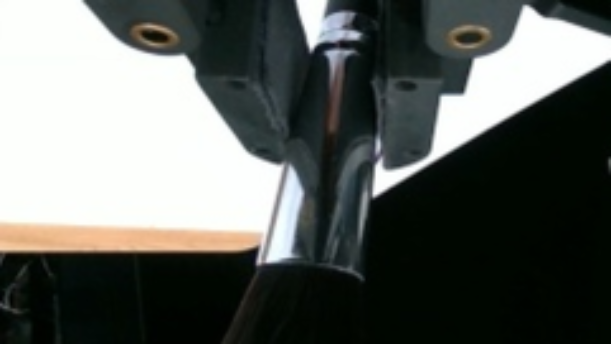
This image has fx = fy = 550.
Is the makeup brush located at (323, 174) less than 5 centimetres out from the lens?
no
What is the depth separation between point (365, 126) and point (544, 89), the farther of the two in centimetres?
about 36.1 centimetres
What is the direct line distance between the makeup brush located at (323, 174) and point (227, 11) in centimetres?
about 2.9 centimetres
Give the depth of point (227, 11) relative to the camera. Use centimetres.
about 8.0 centimetres
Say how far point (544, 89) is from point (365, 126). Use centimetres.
about 41.7 centimetres
